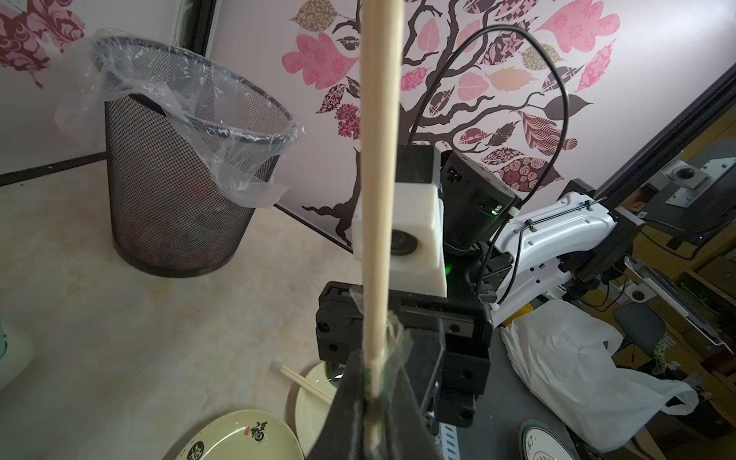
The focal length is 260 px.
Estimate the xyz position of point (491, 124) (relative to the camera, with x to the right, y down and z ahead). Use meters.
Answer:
(0.291, -0.218, 0.622)

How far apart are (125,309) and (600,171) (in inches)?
38.37

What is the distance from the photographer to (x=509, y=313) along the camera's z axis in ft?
1.372

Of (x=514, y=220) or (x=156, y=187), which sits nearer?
(x=514, y=220)

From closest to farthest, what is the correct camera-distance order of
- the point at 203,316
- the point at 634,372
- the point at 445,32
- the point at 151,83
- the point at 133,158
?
the point at 151,83
the point at 133,158
the point at 203,316
the point at 445,32
the point at 634,372

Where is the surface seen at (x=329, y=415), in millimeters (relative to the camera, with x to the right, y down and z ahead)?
(-11, 46, 65)

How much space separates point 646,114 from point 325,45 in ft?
2.425

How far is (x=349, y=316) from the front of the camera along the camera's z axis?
0.144 meters

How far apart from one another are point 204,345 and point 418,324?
0.374 meters

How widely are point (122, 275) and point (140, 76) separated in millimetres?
267

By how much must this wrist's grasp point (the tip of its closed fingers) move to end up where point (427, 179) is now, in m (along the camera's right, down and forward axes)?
(0.022, -0.065, 0.004)

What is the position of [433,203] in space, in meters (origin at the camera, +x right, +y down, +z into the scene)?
(0.023, -0.006, 0.092)

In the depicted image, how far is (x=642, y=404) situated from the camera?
0.636m

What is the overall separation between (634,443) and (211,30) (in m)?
1.636

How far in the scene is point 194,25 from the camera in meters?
0.592

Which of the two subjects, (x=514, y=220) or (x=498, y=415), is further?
(x=498, y=415)

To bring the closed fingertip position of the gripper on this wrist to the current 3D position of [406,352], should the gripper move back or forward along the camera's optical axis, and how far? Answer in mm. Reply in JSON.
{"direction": "forward", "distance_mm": 28}

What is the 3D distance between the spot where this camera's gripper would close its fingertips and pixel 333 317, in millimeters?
53

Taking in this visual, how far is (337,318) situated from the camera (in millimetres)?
144

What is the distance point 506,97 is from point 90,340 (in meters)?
0.822

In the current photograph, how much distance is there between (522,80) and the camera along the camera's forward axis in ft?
1.893

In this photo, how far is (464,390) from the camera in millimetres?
149

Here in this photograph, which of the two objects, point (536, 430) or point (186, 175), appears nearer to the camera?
point (186, 175)

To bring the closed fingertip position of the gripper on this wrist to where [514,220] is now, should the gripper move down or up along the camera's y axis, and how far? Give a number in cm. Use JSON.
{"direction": "up", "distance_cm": 5.1}

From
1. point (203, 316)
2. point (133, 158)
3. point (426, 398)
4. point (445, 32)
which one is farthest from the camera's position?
point (445, 32)

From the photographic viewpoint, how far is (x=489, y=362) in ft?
0.461

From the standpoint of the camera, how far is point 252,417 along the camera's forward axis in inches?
13.06
